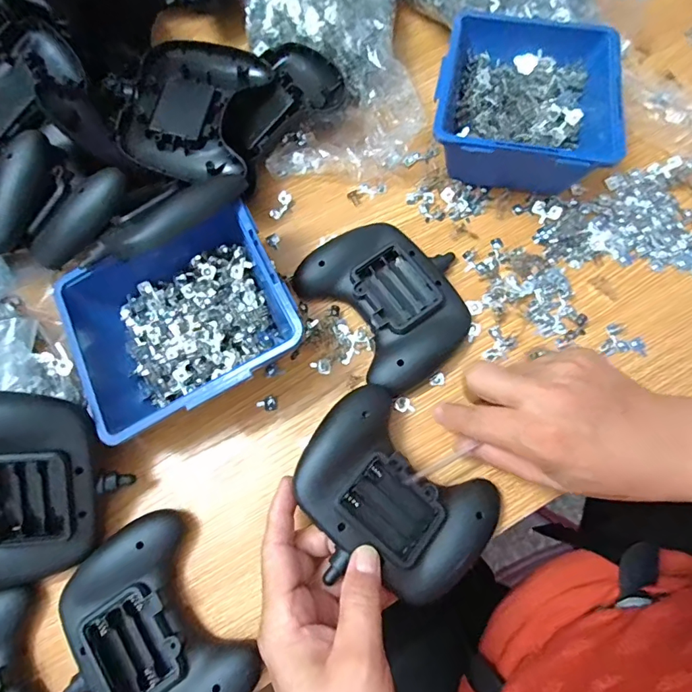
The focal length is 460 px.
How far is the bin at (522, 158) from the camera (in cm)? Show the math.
Opposite edges: (436, 103), (623, 103)
Actual span ≈ 13.9 cm
Span in the image = 623 - 436 = 187 px
Distance = focal length * actual span / span in the image = 460 * 13.9 / 187 = 34.2 cm
